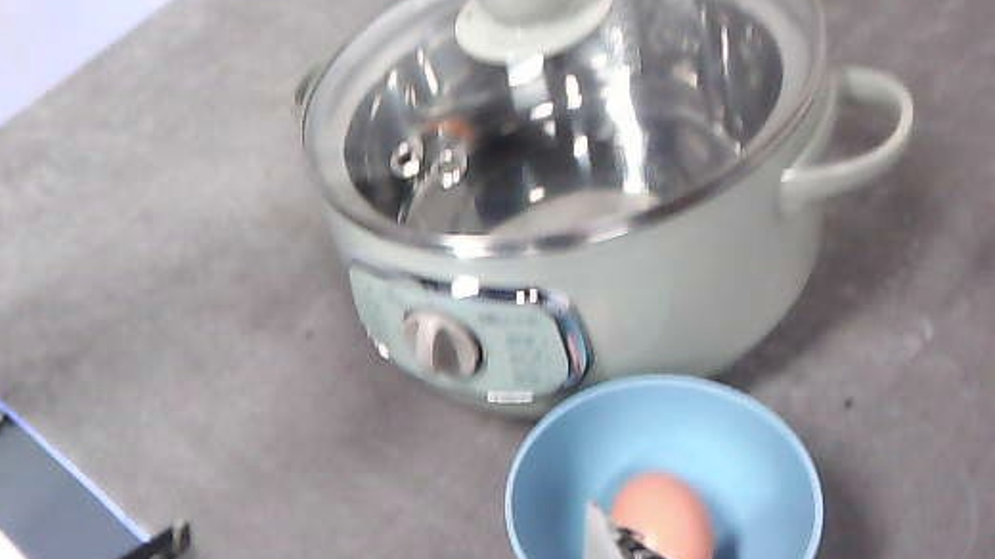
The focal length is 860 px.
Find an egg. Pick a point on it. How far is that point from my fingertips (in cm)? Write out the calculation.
Where the fingertips would meet: pixel (397, 545), depth ≈ 13.4 cm
Egg: pixel (663, 523), depth ≈ 35.4 cm
Forward = object depth - fingertip depth = 35.4 - 13.4 = 22.0 cm
Right of the fingertips ≈ 10.9 cm
Down from the fingertips ≈ 3.4 cm
Total distance = sqrt(forward^2 + right^2 + down^2) = sqrt(22.0^2 + 10.9^2 + 3.4^2) = 24.8 cm
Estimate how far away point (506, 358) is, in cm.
37.9
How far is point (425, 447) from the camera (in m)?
0.458
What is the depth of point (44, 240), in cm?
67.2
